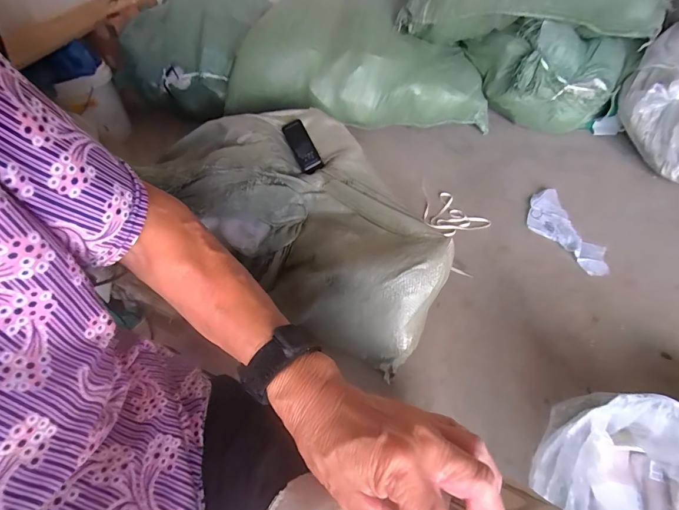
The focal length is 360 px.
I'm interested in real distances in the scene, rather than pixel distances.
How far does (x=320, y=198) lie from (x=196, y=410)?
60.5cm

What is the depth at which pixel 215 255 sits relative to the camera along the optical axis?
270mm

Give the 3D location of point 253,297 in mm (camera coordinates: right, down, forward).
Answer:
(-62, 31, 265)

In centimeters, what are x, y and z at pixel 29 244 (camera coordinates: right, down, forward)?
(-15.9, -0.6, 18.8)

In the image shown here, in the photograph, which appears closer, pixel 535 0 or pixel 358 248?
pixel 358 248

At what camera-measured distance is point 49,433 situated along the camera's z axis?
0.19 meters

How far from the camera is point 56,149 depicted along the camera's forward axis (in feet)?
0.66

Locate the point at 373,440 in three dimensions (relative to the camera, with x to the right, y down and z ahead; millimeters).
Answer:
(19, 106, 210)

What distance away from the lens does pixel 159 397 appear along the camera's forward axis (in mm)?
257

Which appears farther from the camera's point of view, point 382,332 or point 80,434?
point 382,332

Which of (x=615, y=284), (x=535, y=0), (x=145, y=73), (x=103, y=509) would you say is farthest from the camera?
(x=145, y=73)

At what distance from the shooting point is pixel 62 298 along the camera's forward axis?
20.7cm

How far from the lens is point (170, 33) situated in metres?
1.55

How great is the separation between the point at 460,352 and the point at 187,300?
0.71 meters

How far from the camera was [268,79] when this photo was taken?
1.30 metres

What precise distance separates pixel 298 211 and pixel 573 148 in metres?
1.00

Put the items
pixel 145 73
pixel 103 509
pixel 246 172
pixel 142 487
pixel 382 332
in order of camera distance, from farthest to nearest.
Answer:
pixel 145 73 > pixel 246 172 > pixel 382 332 > pixel 142 487 > pixel 103 509

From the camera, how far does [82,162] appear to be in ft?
0.70

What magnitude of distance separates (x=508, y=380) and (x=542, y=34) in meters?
1.03

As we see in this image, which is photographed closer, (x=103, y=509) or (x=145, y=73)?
(x=103, y=509)

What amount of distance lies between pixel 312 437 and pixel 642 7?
4.585ft

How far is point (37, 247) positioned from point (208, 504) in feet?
0.64

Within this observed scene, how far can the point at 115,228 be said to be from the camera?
9.26 inches
